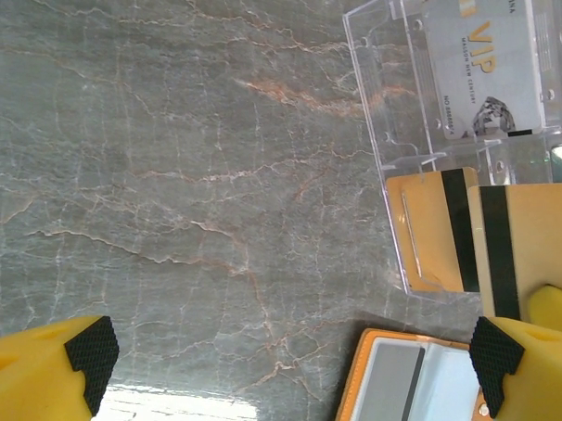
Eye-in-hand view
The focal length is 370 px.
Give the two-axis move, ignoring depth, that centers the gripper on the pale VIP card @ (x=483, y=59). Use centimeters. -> 10.9 cm right / 5.4 cm up
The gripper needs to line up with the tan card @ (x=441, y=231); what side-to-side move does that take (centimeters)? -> 9.2 cm right
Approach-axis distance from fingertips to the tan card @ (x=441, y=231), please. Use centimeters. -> 12.6 cm
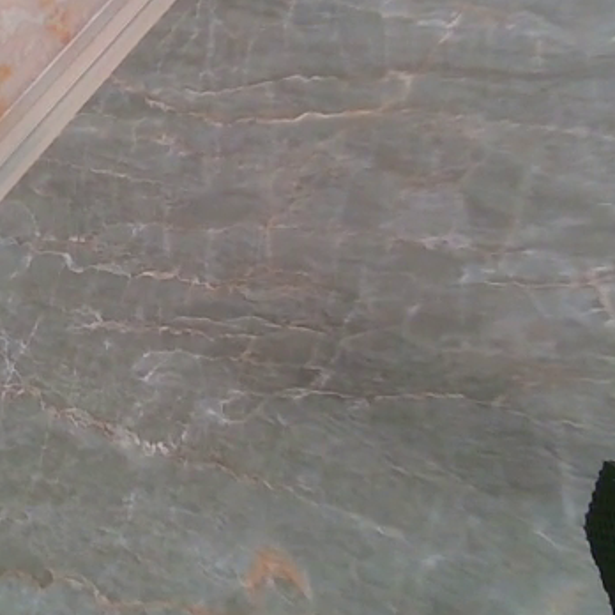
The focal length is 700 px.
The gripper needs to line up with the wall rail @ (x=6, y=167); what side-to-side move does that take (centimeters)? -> 10.7 cm left
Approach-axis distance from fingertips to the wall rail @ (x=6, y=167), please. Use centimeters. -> 21.5 cm
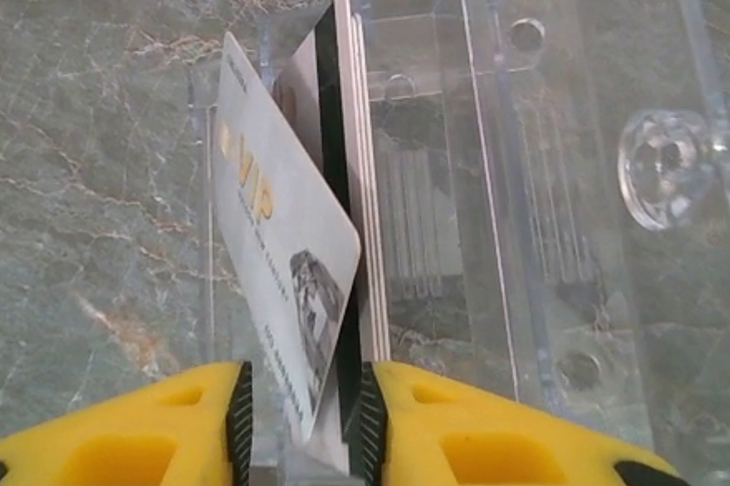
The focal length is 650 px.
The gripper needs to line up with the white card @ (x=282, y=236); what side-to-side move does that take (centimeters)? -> 0.5 cm left
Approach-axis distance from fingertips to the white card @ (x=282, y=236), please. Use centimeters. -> 4.4 cm
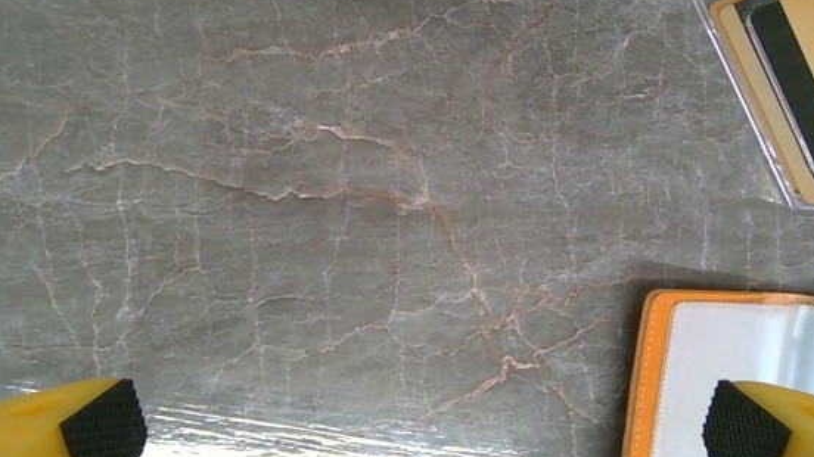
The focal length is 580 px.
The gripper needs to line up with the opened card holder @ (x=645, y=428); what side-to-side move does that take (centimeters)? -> 8.0 cm right
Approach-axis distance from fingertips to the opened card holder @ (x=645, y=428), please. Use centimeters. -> 8.1 cm
